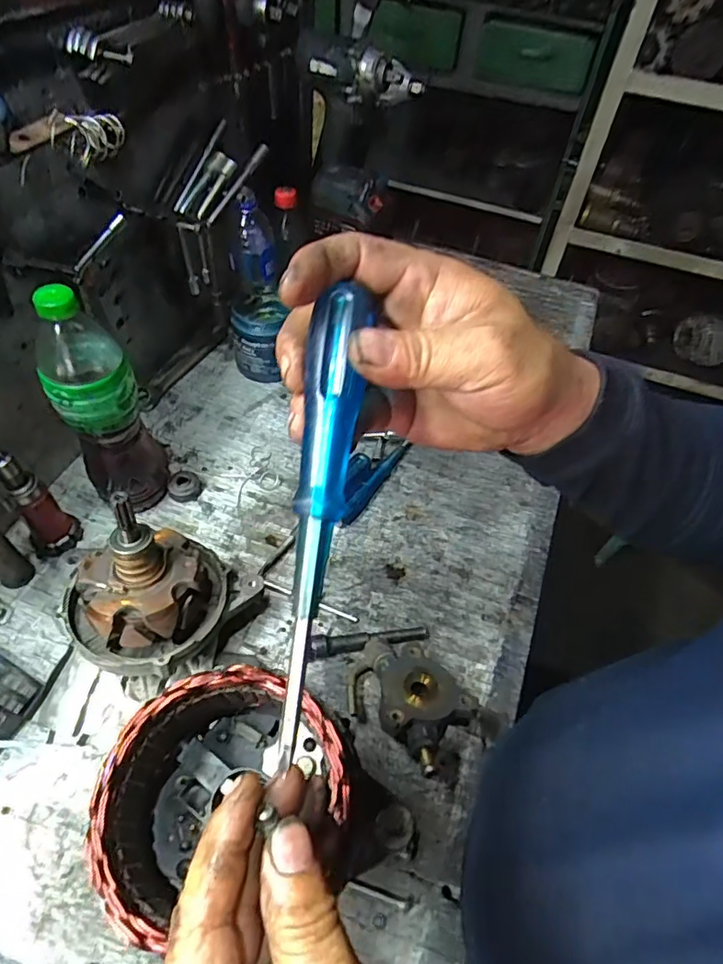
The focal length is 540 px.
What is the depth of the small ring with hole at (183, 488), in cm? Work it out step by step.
Edge pixels: (167, 486), (203, 486)
Physical span parallel to the image plane ≈ 4.3 cm
Span in pixels = 203 - 167 = 36 px
Distance = focal length × physical span / span in pixels = 540 × 4.3 / 36 = 64.5 cm
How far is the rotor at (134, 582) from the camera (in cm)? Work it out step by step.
Edge pixels: (87, 556), (195, 632)
Physical span parallel to the image plane ≈ 10.9 cm
Span in pixels = √((195 - 87)² + (632 - 556)²) = 132 px
Distance = focal length × physical span / span in pixels = 540 × 10.9 / 132 = 44.6 cm
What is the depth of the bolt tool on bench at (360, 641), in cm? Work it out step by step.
Edge pixels: (310, 647), (428, 638)
Physical span parallel to the image plane ≈ 12.1 cm
Span in pixels = √((428 - 310)² + (647 - 638)²) = 118 px
Distance = focal length × physical span / span in pixels = 540 × 12.1 / 118 = 55.4 cm
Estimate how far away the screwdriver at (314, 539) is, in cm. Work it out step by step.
Edge pixels: (355, 284), (276, 773)
Physical span parallel to the image plane ≈ 20.2 cm
Span in pixels = √((355 - 276)² + (773 - 284)²) = 495 px
Distance = focal length × physical span / span in pixels = 540 × 20.2 / 495 = 22.0 cm
